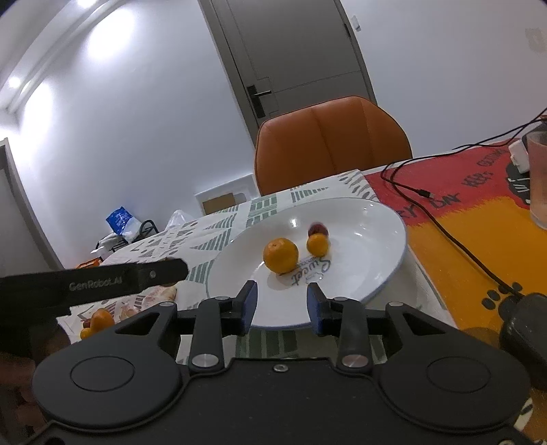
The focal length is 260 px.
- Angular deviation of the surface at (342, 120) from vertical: 25°
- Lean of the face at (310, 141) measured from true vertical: 20°
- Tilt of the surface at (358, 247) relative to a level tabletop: 18°
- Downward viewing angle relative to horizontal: 24°
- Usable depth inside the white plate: 0.036 metres
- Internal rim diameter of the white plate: 0.187 metres
